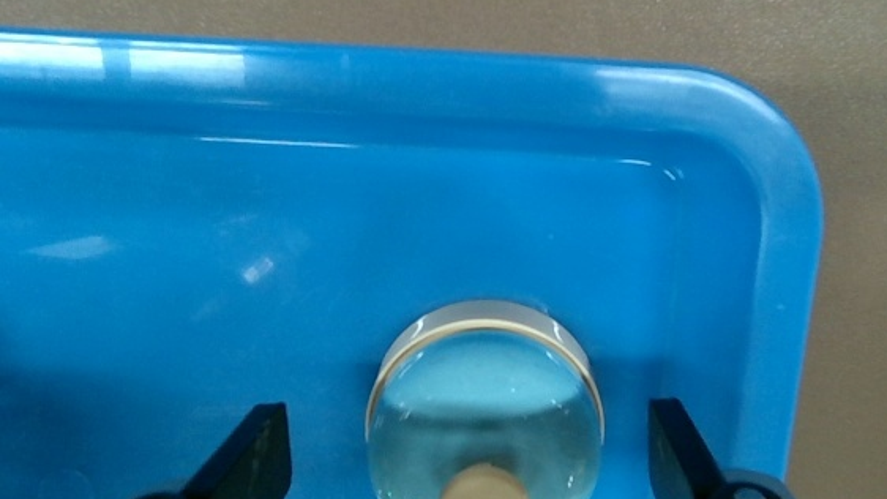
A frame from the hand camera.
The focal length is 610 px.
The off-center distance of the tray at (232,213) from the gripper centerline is 62 mm to the left.
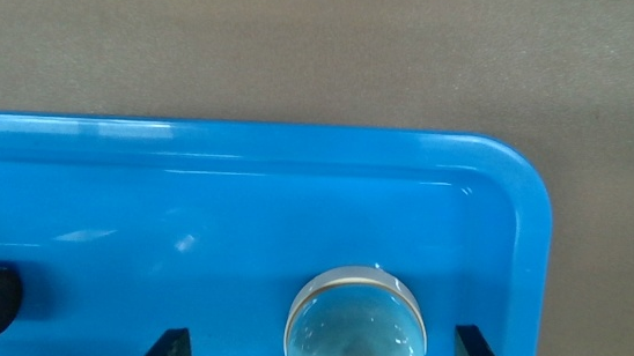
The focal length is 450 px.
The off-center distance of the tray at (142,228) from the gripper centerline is 83 mm to the left.
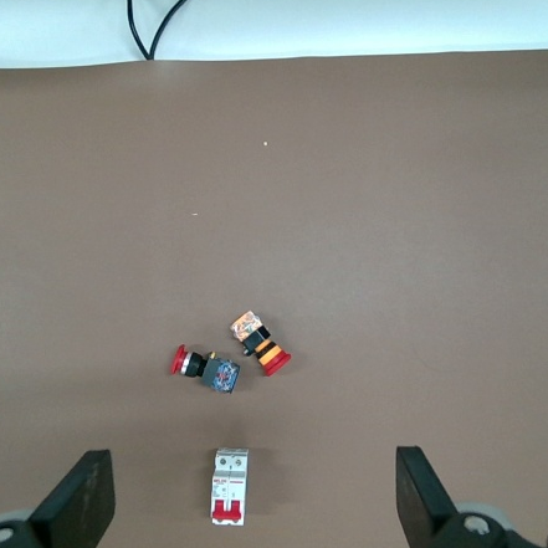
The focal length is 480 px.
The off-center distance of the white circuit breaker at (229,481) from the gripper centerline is 48 mm to the left.
